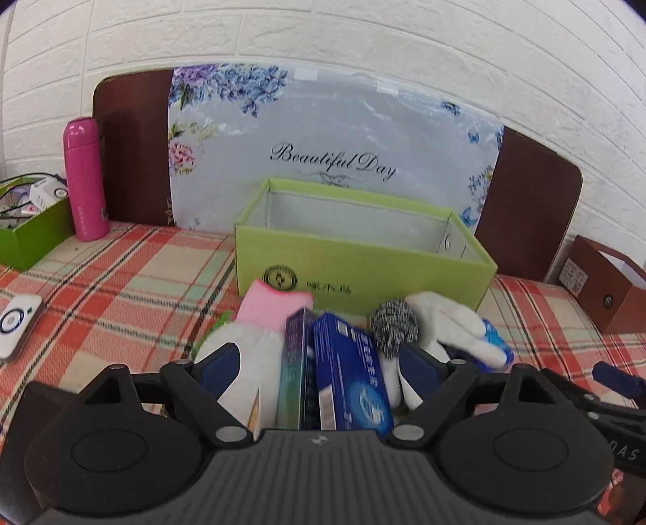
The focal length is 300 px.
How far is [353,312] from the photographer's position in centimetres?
32.7

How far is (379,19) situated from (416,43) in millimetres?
61

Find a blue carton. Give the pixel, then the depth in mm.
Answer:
(351, 371), 200 mm

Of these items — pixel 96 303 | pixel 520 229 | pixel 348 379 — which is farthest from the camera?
pixel 520 229

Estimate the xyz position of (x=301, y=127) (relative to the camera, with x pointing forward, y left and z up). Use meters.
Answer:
(0.363, 0.022, 0.192)

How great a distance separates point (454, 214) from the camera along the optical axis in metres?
0.405

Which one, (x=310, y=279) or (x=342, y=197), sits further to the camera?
(x=342, y=197)

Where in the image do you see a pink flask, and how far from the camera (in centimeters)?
[84,177], 33.3 centimeters

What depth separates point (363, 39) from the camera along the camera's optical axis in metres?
0.311

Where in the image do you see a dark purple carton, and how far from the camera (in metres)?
(294, 363), 0.212 metres

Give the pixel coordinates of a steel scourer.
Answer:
(395,326)

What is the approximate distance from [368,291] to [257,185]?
0.223 m

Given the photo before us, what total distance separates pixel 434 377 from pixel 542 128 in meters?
0.497

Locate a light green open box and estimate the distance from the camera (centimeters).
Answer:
[363, 263], 28.9 centimeters

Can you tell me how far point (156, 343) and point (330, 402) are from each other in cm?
17.9

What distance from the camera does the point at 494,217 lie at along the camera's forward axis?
0.421 metres

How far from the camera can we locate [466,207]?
1.357 ft

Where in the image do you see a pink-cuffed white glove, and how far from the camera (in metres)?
(258, 323), 0.258 metres

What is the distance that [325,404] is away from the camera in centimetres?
17.7

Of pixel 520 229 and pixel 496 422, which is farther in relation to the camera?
pixel 520 229

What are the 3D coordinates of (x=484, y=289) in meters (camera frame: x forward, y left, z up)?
(0.300, -0.186, -0.018)

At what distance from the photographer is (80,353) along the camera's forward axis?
0.708 ft

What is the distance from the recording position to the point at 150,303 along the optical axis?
0.954 feet
